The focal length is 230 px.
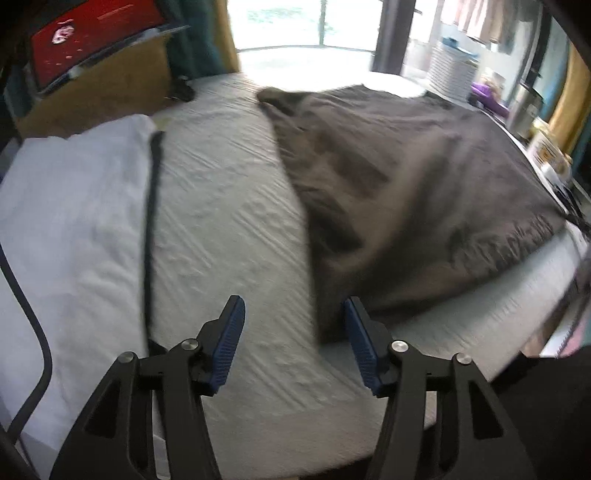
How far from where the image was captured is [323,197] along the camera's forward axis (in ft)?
0.555

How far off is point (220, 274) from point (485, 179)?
0.311 m

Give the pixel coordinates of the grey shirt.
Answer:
(406, 184)

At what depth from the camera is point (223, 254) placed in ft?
0.498

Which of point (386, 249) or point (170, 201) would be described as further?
point (170, 201)

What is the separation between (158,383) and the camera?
0.198 ft

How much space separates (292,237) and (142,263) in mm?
115

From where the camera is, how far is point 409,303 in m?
0.127

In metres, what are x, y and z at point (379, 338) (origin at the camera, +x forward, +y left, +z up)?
(0.080, -0.034, -0.037)

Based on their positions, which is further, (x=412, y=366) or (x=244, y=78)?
(x=244, y=78)

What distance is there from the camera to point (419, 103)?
11.81 inches

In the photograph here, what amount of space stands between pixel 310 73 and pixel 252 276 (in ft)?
1.414

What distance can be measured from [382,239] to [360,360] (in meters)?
0.082

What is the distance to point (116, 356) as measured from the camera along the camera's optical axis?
0.093m

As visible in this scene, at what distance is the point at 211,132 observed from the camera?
0.754 feet

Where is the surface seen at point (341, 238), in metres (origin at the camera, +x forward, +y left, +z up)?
(0.150, -0.032, 0.004)

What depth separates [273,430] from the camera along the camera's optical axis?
9.6 centimetres

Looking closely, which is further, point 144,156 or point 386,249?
point 144,156

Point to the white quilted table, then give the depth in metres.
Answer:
(229,221), 0.166 metres
